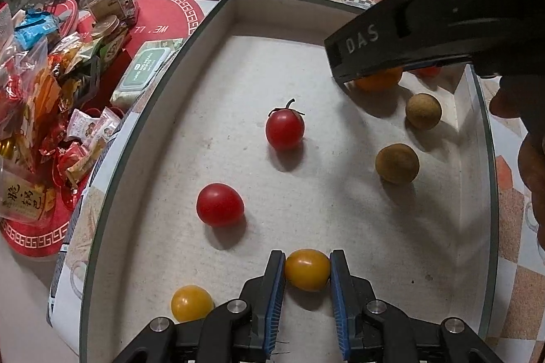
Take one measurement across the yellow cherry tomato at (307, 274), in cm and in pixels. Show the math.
Physical span ≈ 2.0 cm
Edges: (307, 248), (307, 291)
Apparent span = 291 - 248 = 43 px
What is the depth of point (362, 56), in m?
0.077
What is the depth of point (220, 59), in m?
0.167
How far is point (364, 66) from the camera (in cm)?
7.9
